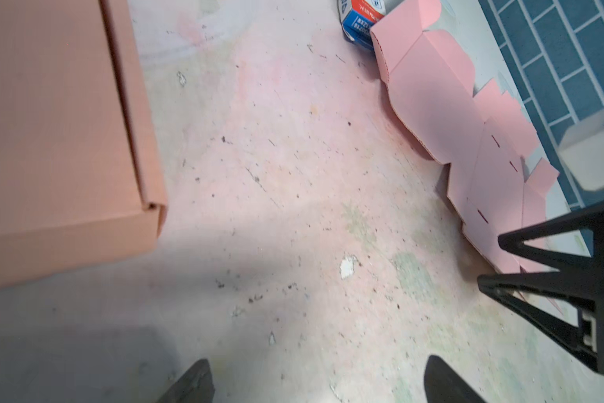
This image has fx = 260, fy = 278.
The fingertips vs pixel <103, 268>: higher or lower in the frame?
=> lower
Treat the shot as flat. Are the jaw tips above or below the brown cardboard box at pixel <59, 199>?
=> below
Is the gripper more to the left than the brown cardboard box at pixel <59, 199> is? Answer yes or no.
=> no
